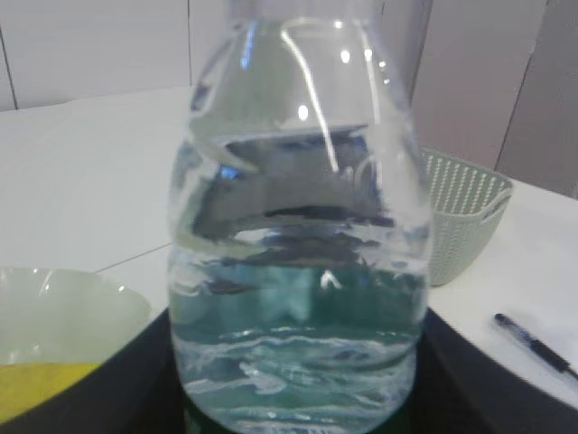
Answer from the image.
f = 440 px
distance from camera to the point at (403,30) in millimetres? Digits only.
1578

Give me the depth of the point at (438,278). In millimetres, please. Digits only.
439

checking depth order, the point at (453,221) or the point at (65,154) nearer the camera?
point at (453,221)

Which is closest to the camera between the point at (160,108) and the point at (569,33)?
point at (160,108)

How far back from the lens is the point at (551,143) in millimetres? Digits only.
1458

